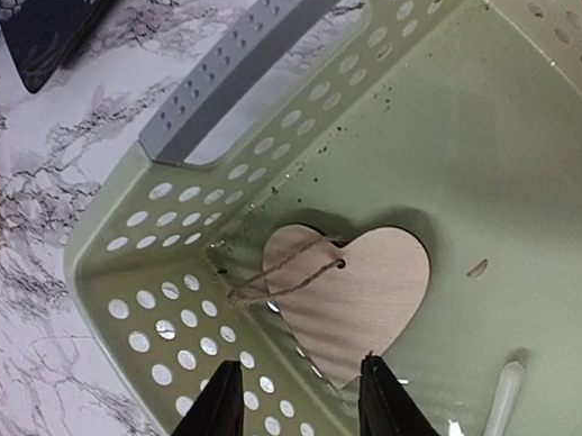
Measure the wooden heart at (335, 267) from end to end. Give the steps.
Actual size ≈ 6.8 cm
Opposite edges: (295, 224), (397, 335)
Size in pixels = √((397 − 295)² + (335 − 224)²) = 151 px
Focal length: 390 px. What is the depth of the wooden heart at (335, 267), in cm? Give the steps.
Depth = focal length × actual size ÷ size in pixels = 390 × 6.8 ÷ 151 = 17.6 cm
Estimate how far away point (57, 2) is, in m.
0.24
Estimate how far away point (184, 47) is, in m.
0.21
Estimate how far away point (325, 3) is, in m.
0.10
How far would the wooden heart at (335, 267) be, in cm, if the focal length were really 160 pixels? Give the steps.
Depth = focal length × actual size ÷ size in pixels = 160 × 6.8 ÷ 151 = 7.2 cm
